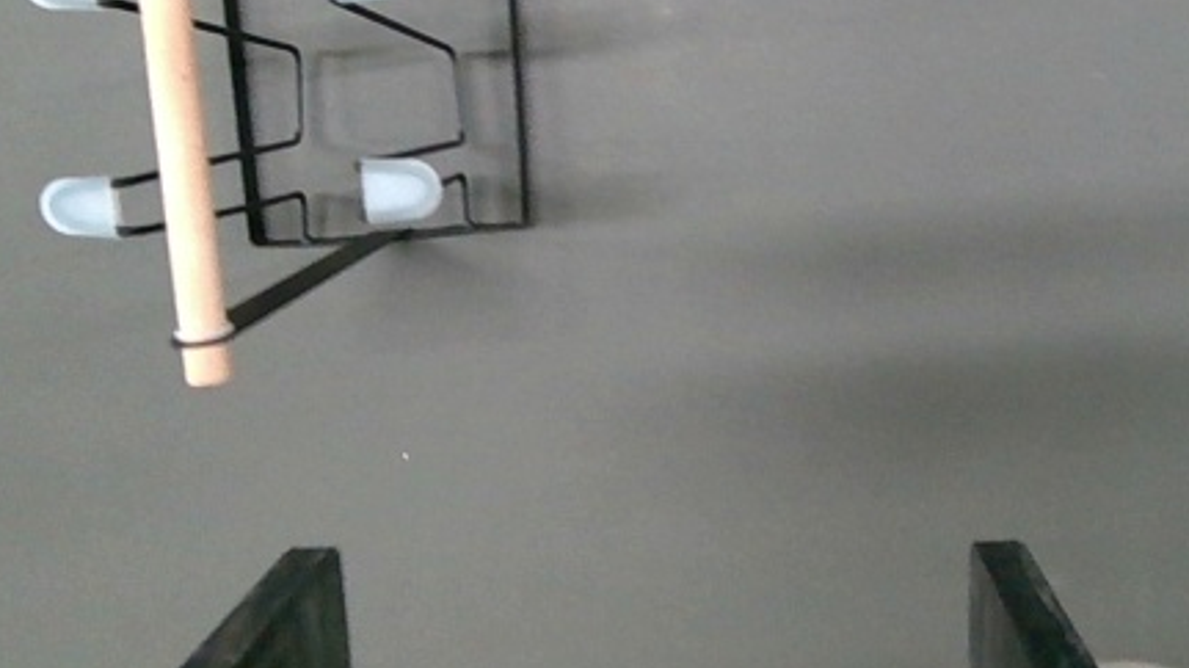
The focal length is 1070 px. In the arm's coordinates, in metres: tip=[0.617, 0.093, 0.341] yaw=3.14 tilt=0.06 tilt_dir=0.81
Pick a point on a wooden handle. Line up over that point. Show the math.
Wooden handle: at (183, 200)
Going straight down, the gripper lands at: (737, 246)
Offset right in the picture ~ -0.164 m
Offset up in the picture ~ 0.047 m
Picture right, in the arm's axes = (cos(yaw), sin(yaw)) = (cos(3.14), sin(3.14)) = (-1.000, 0.002)
Picture up, in the arm's axes = (-sin(yaw), cos(yaw)) = (-0.002, -1.000)
Move = offset right * picture right + offset up * picture up = -0.164 * (-1.000, 0.002) + 0.047 * (-0.002, -1.000) = (0.164, -0.047) m
Target = tip + move = (0.617, 0.093) + (0.164, -0.047) = (0.781, 0.046) m
Length of the move = sqrt(0.164**2 + (-0.047)**2) = 0.171 m
Lined up before the move (within 0.02 m)? 0.171 >= 0.02, so no
